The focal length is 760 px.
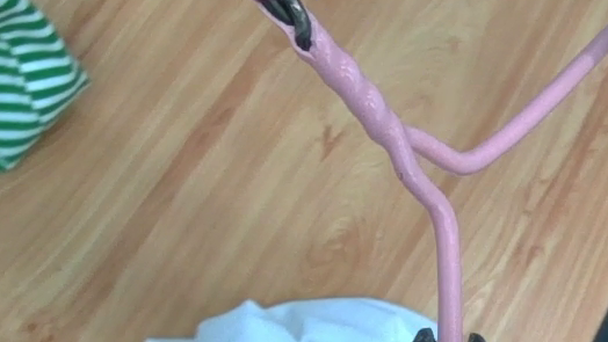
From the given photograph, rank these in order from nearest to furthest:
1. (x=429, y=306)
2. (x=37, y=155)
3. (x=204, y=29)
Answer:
(x=429, y=306) → (x=37, y=155) → (x=204, y=29)

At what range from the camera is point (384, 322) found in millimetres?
414

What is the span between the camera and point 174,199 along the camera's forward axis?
1.507 feet

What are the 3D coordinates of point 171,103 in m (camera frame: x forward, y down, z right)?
(0.482, -0.039, -0.076)

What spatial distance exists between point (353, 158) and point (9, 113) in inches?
7.33

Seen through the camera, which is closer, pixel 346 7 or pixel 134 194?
pixel 134 194

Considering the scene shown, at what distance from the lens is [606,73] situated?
19.68 inches

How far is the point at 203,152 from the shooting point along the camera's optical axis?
0.471 metres

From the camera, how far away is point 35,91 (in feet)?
1.400

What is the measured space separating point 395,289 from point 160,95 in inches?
7.17

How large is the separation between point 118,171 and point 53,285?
0.074 meters

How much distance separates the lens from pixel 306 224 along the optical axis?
0.456m

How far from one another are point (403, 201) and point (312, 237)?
0.060 metres

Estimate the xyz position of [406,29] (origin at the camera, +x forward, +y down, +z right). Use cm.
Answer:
(50.6, -9.3, 6.9)

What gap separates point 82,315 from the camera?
1.424 ft

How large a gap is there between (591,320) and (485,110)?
15.2cm

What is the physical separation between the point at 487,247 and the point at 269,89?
16.6 centimetres

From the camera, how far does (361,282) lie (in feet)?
1.455

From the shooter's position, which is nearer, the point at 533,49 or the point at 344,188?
the point at 344,188

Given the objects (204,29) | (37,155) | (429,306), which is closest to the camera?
(429,306)

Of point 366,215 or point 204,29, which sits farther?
point 204,29

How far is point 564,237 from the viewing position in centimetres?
45.6

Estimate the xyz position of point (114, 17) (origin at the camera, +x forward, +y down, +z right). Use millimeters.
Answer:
(501, -91, -111)
